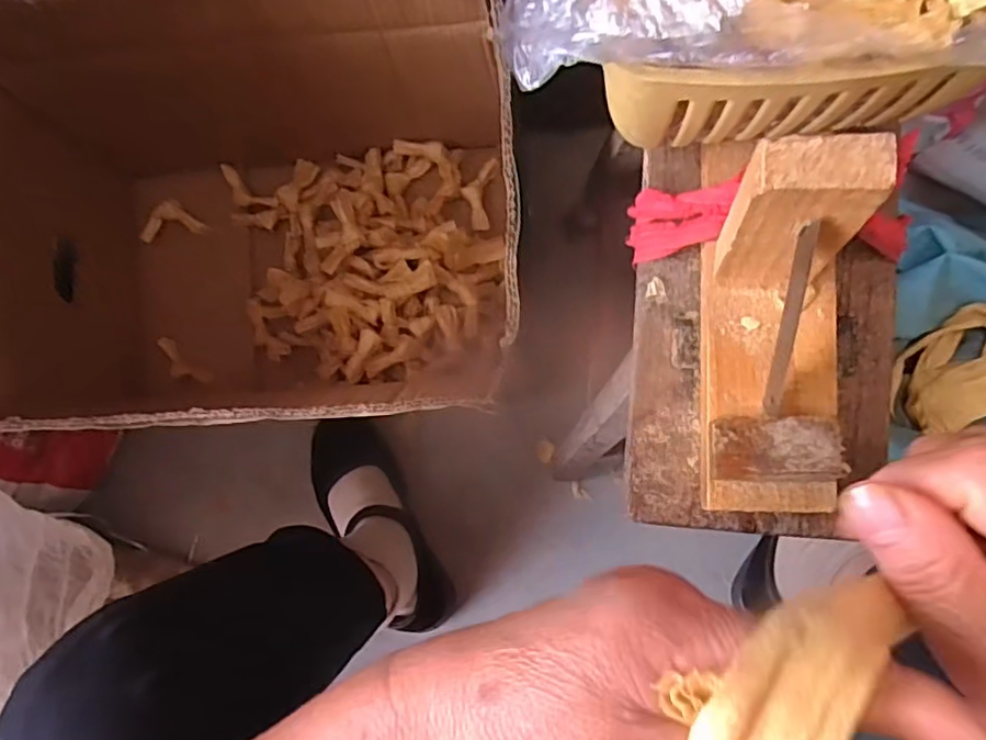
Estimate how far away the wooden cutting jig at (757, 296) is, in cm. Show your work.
Edge pixels: (809, 136), (752, 514)
Actual size: about 15.3 cm
Apparent size = sqrt((809 - 752)^2 + (514 - 136)^2) = 382 px
Focal length: about 670 px
Distance = focal length * actual size / apparent size = 670 * 15.3 / 382 = 26.8 cm
